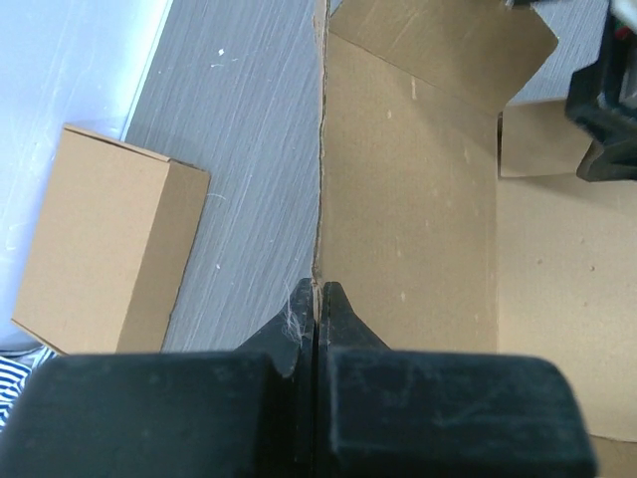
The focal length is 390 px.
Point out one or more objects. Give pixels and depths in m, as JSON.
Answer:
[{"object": "small closed box", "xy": [101, 249], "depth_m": 0.439}]

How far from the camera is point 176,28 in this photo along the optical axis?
0.50 m

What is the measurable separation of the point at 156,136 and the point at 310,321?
18.72 inches

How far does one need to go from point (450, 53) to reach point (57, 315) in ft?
1.62

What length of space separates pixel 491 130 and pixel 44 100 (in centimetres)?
48.6

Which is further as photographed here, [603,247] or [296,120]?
[296,120]

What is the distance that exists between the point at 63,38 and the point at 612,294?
613 millimetres

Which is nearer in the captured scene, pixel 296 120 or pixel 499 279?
pixel 499 279

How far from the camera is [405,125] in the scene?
0.693ft

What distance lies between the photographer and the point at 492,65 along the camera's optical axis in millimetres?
231

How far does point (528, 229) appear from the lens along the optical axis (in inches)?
13.07

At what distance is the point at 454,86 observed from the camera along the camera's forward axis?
23.8 cm

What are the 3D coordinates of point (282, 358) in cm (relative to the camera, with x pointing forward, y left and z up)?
(7.6, 0.7, -2.3)

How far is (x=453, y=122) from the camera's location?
25.0 cm

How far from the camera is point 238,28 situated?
1.527 feet

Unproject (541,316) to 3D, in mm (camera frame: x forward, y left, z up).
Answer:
(327, -188, -64)

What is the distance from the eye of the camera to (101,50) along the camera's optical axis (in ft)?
1.58

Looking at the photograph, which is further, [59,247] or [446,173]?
[59,247]
